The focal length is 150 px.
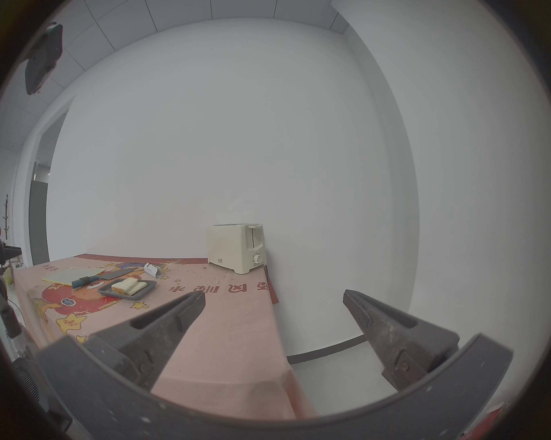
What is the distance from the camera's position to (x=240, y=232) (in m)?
0.456

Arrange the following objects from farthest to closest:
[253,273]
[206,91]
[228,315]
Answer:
[206,91]
[253,273]
[228,315]

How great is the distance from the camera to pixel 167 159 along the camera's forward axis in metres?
0.631

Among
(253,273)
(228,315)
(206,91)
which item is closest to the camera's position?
(228,315)

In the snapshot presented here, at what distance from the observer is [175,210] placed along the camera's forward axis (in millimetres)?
648

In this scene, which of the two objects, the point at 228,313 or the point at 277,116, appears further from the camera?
the point at 277,116

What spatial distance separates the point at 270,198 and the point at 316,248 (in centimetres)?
33.3

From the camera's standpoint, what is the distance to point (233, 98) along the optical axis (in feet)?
2.120

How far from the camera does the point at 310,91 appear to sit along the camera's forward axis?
68.0 centimetres

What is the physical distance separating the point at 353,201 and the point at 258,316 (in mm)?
701

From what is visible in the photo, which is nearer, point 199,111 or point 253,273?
point 253,273

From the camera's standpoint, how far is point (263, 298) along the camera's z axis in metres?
0.309

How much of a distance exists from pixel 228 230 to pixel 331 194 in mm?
515

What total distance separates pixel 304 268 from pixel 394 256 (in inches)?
22.72

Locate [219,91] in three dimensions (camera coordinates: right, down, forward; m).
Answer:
(-0.306, -0.715, 0.636)

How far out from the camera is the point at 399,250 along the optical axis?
733mm

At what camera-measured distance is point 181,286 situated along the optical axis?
322 mm

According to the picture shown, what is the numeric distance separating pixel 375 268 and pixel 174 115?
4.694ft

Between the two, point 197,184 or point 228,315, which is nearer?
point 228,315

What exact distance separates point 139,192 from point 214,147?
0.474 metres

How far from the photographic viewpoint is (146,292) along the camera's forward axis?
25.2cm

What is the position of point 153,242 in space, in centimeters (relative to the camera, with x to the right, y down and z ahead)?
(-63.3, 11.3, 64.0)

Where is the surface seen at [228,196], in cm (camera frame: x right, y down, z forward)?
(-21.5, -11.0, 67.1)
